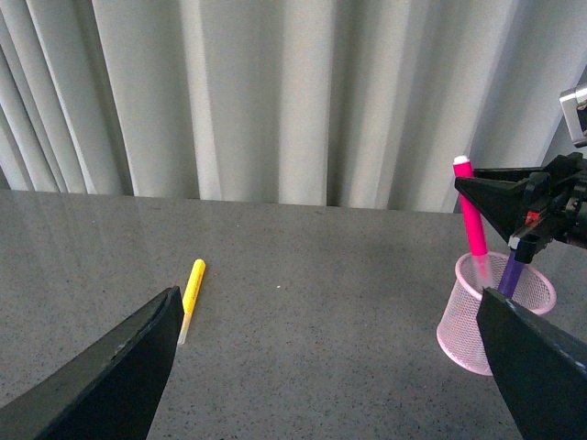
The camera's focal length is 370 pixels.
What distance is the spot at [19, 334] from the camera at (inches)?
15.6
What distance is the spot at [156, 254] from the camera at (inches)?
20.7
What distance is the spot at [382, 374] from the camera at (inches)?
14.6
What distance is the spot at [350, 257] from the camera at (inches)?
21.3
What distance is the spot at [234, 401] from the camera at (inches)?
13.3
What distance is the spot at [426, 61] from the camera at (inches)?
22.0
